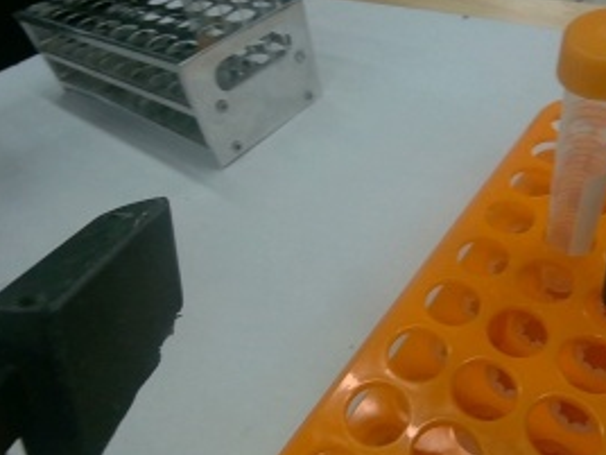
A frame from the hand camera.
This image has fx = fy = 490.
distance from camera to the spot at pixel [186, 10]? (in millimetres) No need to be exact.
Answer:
345
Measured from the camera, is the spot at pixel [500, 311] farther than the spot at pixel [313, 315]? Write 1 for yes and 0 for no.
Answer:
0
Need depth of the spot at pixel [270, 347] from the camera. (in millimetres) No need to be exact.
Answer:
224
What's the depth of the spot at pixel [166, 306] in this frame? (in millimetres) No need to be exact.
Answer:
91
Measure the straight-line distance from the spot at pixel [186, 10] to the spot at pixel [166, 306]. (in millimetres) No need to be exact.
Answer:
306
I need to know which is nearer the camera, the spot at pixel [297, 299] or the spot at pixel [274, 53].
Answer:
spot at pixel [297, 299]
